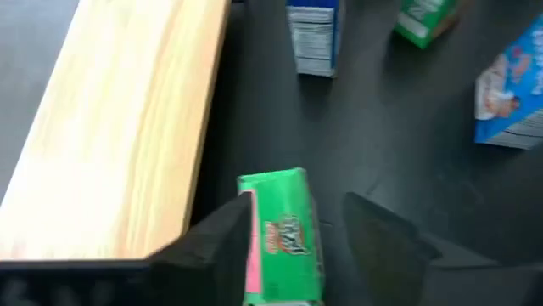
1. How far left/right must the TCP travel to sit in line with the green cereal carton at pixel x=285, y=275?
left: 0.4 cm
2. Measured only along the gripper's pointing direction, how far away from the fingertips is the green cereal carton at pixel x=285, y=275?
1.4 cm
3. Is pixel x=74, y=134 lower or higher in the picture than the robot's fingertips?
higher
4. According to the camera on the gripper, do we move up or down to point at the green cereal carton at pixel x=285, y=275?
down
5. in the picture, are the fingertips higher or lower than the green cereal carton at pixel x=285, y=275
higher
